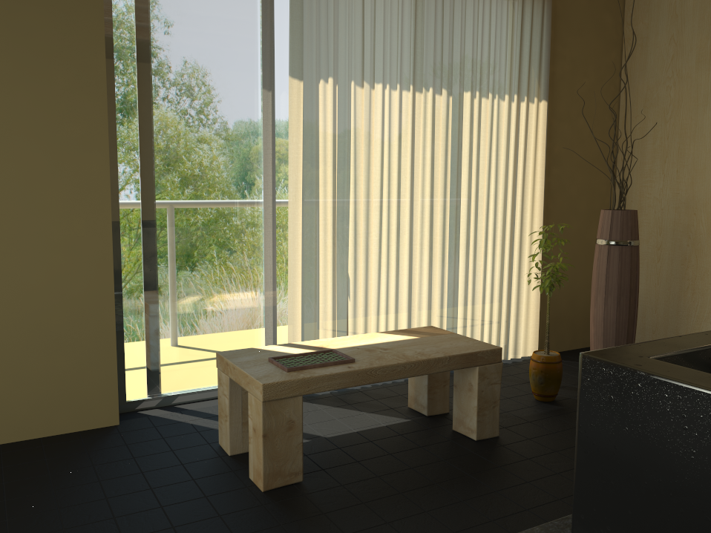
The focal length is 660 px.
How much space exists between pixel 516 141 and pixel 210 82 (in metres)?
1.85

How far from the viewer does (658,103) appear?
419 centimetres

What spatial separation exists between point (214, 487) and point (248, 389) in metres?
0.37

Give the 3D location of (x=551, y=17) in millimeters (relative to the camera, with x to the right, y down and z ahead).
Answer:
(1188, -1514, 4002)

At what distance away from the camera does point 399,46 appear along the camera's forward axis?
3.51m

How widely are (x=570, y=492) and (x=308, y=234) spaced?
1712 mm

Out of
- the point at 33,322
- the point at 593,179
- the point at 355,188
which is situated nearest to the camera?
the point at 33,322

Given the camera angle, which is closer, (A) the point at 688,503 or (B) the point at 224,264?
(A) the point at 688,503

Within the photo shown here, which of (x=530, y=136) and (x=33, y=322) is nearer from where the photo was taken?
(x=33, y=322)

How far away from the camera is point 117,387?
3.00 meters

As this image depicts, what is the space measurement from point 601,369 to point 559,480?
1.32 metres

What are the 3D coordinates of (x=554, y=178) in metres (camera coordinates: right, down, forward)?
(1.27, -0.56, 4.22)

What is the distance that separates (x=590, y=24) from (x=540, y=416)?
259 cm

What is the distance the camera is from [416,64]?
3.55 m

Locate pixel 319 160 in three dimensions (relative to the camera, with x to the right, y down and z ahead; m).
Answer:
(-0.18, -0.54, 3.33)

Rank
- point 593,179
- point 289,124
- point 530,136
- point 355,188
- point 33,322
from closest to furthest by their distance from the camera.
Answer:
1. point 33,322
2. point 289,124
3. point 355,188
4. point 530,136
5. point 593,179

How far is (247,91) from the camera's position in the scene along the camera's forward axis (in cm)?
332

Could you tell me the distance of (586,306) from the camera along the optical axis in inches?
177

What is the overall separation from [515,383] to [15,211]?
266 cm

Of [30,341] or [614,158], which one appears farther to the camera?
[614,158]

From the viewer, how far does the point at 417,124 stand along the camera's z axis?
360 centimetres

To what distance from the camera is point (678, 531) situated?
3.95 ft

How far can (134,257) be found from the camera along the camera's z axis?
3.14m
